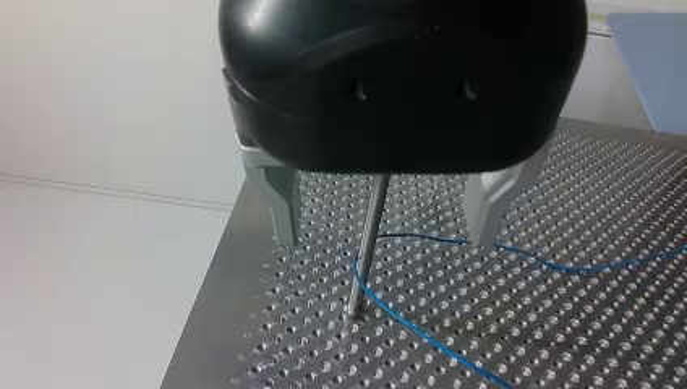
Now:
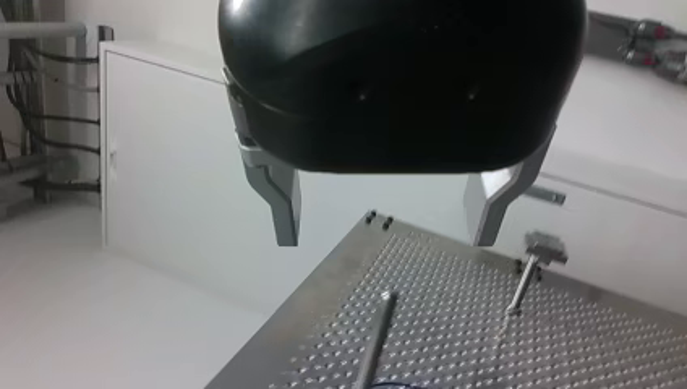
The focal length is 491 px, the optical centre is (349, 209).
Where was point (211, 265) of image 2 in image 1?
[109, 168]
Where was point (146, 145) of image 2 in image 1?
out of view
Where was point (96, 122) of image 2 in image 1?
out of view
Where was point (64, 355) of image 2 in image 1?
out of view
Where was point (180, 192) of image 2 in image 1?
[47, 94]
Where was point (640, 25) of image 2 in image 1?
out of view
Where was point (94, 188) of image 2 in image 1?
out of view
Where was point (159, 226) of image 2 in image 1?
[34, 138]
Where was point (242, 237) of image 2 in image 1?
[136, 132]
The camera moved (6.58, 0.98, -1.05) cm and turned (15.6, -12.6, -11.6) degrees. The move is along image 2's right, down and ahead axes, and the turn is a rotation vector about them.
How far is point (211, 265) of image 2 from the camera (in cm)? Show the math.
Same point in image 1: (109, 168)
Lens distortion: small
With the camera's turn undone = (109, 168) rotated by (-15.6, 12.6, 11.6) degrees = (230, 267)
Shift in x = 230 - 211 = 19 px
Pixels from centre = 230 - 349 = -119 px
Depth = (focal length * move right - pixels from centre * move ahead) / shift = (491 * 6.58 - (-119) * (-1.05)) / 19 = (3230.78 - 124.95) / 19 = 3105.83 / 19 = 163.5 cm
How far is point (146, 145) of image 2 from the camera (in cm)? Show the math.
Same point in image 1: out of view, so can't triangulate
Estimated depth ~ 152.7 cm
